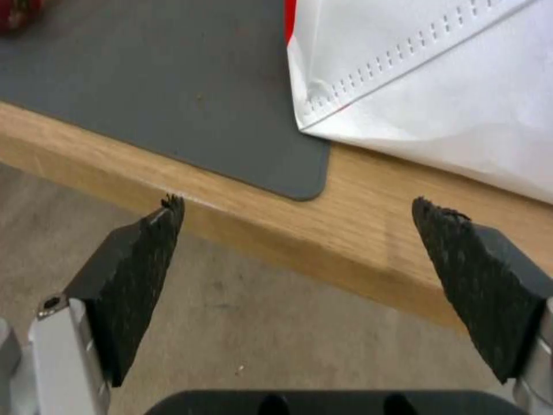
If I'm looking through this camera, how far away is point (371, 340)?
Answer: The z-distance from the camera to point (371, 340) is 83cm.
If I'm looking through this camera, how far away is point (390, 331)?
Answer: The z-distance from the camera to point (390, 331) is 85cm.
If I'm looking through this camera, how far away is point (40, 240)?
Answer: The z-distance from the camera to point (40, 240) is 81cm.
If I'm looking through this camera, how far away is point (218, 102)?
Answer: The z-distance from the camera to point (218, 102) is 19cm.
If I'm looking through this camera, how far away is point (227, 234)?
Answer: The z-distance from the camera to point (227, 234) is 15cm.
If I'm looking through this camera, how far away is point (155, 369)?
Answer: The z-distance from the camera to point (155, 369) is 69cm.
